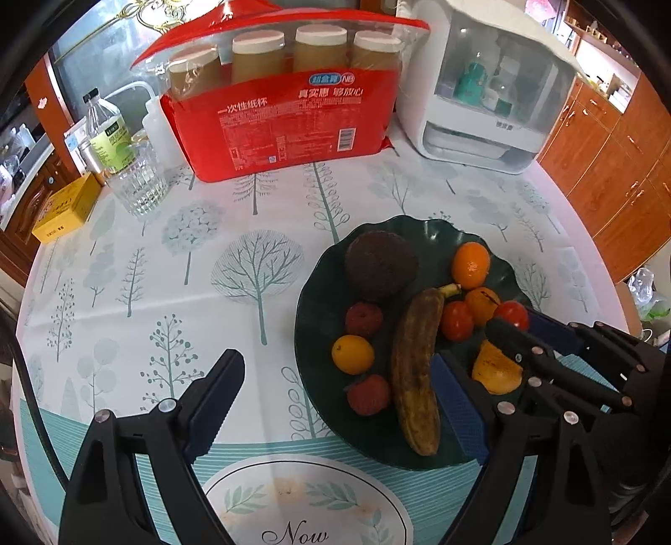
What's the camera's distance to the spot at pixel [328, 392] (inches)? About 7.3 in.
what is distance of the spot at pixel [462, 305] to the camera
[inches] About 8.1 in.
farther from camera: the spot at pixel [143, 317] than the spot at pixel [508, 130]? No.
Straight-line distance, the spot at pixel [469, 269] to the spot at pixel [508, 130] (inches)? About 9.8 in.
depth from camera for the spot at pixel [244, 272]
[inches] About 9.9 in.
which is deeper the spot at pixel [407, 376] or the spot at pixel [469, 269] The spot at pixel [469, 269].
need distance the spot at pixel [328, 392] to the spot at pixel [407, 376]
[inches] About 2.4 in.
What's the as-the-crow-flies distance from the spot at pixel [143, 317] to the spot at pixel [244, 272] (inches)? About 5.1 in.
